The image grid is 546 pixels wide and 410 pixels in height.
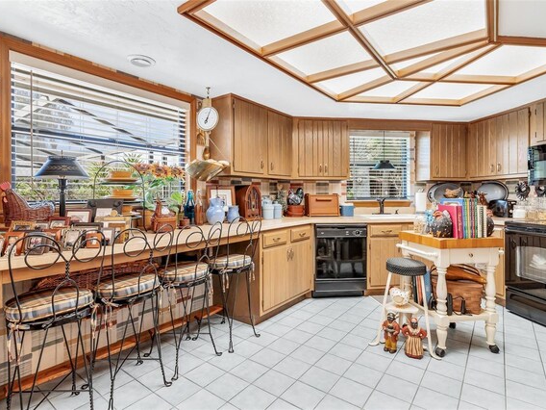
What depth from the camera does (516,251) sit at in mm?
3164

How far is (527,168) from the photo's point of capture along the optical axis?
3.60 meters

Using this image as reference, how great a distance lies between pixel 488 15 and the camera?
181 centimetres

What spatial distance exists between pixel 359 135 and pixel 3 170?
13.3ft

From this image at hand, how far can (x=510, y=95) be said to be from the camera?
3247 millimetres

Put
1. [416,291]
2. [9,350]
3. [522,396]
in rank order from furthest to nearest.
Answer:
1. [416,291]
2. [522,396]
3. [9,350]

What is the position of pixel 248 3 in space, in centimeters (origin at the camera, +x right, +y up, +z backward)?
(-14, 115, -172)

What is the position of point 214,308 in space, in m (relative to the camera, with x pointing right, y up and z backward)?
(-0.59, -1.04, -3.02)

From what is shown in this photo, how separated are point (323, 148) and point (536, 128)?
93.1 inches

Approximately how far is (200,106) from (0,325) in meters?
2.48

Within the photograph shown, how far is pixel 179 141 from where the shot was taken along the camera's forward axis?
10.1ft

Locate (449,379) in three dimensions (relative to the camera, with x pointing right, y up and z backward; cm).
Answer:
(116, -115, -202)

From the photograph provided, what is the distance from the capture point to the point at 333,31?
192 centimetres

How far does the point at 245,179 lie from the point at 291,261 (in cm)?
118

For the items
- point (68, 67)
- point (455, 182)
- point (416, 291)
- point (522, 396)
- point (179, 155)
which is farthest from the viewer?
point (455, 182)

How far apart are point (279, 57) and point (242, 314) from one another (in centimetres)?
235

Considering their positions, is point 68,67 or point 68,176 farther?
point 68,67

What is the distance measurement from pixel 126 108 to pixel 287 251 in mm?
2084

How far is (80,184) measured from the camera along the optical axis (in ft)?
7.67

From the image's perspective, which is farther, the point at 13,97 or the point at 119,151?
the point at 119,151

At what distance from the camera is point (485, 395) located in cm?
186

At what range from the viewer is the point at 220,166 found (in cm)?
274
